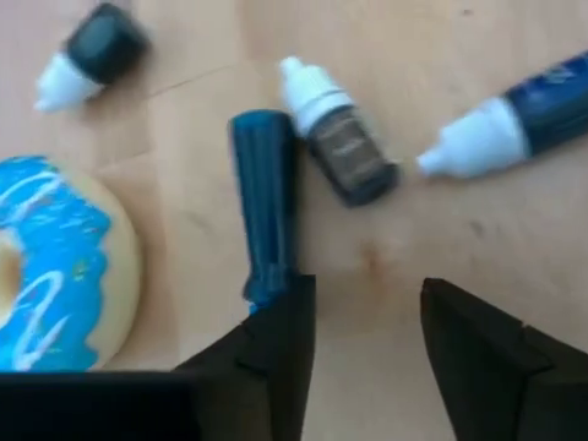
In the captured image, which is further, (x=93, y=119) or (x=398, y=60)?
(x=93, y=119)

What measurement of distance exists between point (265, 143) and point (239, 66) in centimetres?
4.8

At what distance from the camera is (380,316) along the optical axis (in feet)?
0.39

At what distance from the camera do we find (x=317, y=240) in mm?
130

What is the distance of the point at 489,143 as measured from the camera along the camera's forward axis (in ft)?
0.33

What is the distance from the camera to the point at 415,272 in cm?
11.7

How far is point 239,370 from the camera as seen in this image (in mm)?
59

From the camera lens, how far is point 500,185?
0.11m

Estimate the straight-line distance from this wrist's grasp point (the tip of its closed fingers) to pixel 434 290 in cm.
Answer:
2.1

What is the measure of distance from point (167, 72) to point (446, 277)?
0.428 ft

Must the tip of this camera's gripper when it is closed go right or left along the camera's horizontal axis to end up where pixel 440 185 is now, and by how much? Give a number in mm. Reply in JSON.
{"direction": "right", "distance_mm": 24}

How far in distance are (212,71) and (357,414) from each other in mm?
131

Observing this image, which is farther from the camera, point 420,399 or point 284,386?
point 420,399

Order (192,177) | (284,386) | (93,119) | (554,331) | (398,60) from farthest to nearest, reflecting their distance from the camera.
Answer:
1. (93,119)
2. (192,177)
3. (398,60)
4. (554,331)
5. (284,386)

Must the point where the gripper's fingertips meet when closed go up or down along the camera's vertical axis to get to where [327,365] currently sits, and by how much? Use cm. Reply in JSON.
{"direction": "down", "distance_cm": 2.7}

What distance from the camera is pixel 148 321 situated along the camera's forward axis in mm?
155

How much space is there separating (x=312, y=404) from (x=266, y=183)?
0.07m

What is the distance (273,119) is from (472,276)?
7.4 centimetres

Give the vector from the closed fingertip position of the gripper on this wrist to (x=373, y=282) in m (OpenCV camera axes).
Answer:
(0.004, 0.000, 0.014)

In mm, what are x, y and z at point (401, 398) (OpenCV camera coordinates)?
(32, 53, 115)

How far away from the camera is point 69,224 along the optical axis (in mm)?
133

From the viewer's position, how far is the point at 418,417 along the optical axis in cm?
11.3

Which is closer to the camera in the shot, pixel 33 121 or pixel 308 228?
pixel 308 228

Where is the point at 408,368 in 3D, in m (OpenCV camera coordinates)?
(0.034, 0.044, 0.115)

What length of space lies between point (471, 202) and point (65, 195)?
0.13m

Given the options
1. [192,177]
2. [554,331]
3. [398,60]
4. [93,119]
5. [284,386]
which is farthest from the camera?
[93,119]

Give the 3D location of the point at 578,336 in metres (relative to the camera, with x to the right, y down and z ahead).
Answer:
(0.076, 0.031, 0.098)
